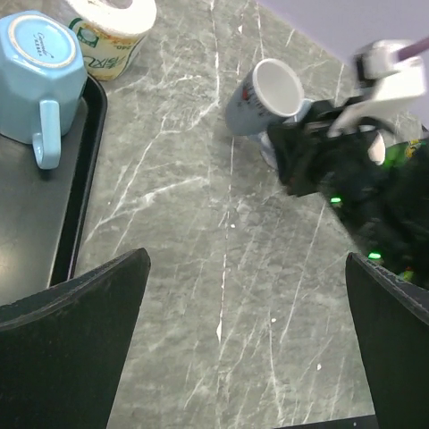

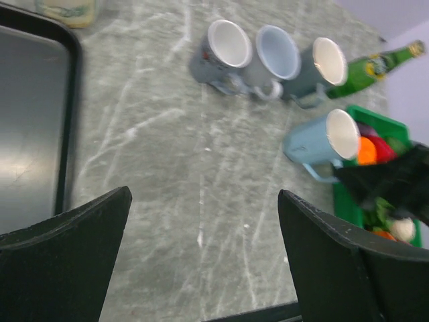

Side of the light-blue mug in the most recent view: right.
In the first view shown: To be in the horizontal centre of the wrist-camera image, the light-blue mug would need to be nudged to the right.
